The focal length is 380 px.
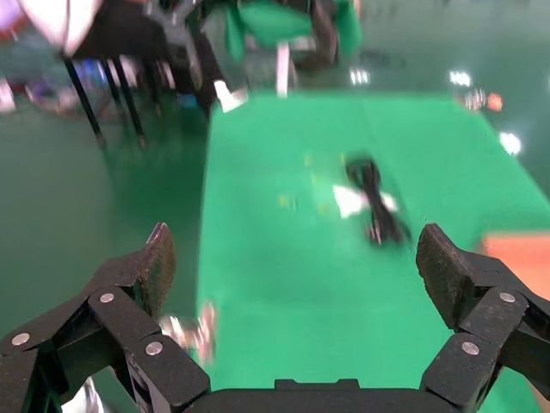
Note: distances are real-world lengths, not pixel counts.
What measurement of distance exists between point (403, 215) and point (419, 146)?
0.692 ft

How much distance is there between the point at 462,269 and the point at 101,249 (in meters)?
1.406

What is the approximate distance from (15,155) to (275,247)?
1616 mm

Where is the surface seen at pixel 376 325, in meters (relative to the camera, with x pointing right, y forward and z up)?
(0.131, 0.482, -0.153)

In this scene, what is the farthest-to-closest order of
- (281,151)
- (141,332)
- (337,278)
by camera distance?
1. (281,151)
2. (337,278)
3. (141,332)

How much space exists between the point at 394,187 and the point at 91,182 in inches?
52.32

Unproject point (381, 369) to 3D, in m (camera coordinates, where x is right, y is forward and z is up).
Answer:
(0.126, 0.442, -0.193)

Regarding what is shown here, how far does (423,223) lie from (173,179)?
1197mm

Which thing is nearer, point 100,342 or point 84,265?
point 100,342

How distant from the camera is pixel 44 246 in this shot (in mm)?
1333

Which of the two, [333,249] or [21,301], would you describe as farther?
[21,301]

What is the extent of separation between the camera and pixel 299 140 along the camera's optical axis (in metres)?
0.764

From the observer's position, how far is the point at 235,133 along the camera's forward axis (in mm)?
772

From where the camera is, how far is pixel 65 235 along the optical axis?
53.90 inches

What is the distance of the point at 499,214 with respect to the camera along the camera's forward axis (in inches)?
24.92

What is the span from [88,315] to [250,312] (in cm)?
40.6

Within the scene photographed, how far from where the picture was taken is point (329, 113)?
84.4cm

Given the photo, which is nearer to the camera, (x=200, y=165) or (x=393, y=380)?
(x=393, y=380)

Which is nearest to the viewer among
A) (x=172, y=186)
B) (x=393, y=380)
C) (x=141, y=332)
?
(x=141, y=332)

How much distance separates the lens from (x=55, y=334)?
0.087 metres

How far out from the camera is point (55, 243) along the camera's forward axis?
52.89 inches

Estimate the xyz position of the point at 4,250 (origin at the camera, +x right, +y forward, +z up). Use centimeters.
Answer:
(-96.5, 131.4, -15.7)

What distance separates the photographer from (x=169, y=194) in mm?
1532
